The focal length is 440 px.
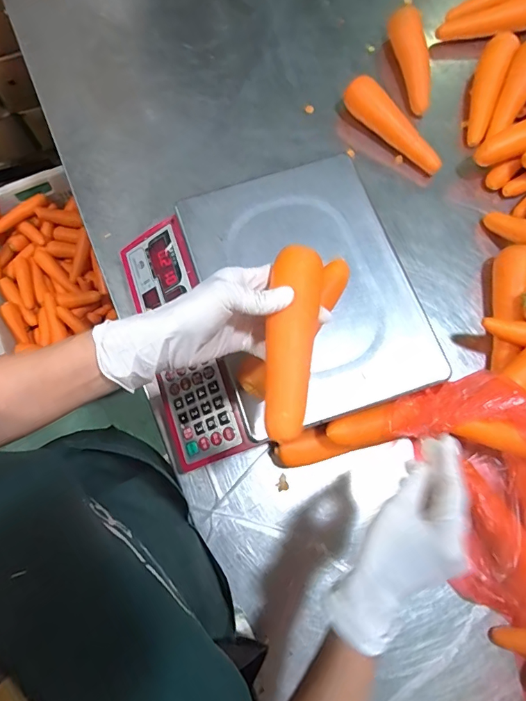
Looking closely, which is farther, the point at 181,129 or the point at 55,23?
the point at 55,23

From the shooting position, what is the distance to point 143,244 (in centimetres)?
55.0

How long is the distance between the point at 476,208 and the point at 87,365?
1.916ft

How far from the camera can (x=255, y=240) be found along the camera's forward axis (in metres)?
0.503

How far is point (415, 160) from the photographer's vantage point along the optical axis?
0.637 meters

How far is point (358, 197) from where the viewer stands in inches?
19.74

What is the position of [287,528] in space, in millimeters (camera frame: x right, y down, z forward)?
(27, 211, 526)

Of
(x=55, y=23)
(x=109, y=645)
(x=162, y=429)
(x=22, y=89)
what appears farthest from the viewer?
(x=22, y=89)

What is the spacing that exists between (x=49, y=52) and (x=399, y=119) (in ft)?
1.905

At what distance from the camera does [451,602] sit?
51.1cm

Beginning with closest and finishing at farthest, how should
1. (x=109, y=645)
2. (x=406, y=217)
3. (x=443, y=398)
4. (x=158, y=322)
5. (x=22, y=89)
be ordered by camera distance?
1. (x=109, y=645)
2. (x=158, y=322)
3. (x=443, y=398)
4. (x=406, y=217)
5. (x=22, y=89)

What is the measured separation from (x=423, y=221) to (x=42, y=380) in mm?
542

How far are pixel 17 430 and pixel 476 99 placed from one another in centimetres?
76.3

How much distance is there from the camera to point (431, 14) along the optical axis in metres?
0.802

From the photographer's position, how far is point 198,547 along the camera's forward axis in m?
0.445

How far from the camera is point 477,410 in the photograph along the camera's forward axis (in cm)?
46.6

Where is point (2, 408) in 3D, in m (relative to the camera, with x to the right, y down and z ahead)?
(-0.202, 0.045, 0.329)

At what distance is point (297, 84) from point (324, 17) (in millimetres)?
153

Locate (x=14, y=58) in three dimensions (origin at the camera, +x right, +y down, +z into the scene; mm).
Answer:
(-635, -744, 1063)

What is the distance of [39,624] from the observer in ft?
0.682

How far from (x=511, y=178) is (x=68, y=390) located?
0.652 meters

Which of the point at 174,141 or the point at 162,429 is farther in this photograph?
the point at 174,141
